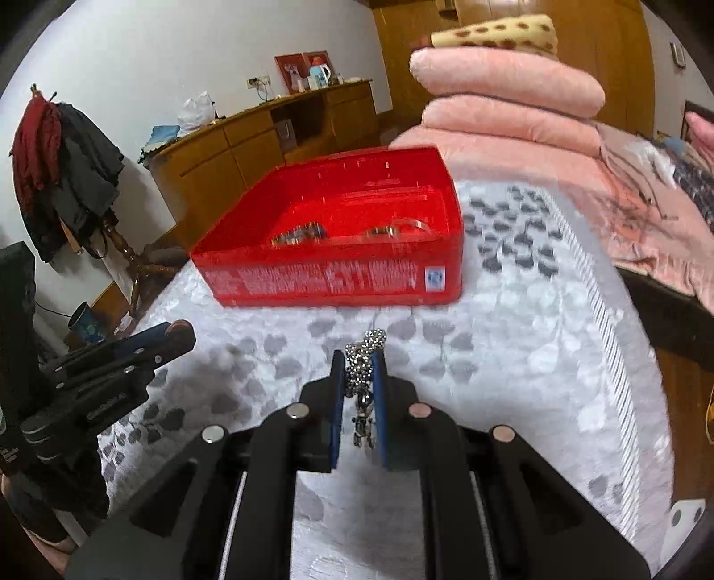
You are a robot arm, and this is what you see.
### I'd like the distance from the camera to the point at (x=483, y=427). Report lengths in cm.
13.9 cm

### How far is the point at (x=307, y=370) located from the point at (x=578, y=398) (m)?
0.198 m

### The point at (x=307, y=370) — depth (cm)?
19.6 cm

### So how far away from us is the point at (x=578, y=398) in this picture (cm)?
13.0 cm

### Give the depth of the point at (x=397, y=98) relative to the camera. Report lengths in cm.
315.6 cm

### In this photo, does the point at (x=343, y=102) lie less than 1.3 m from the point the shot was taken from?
No

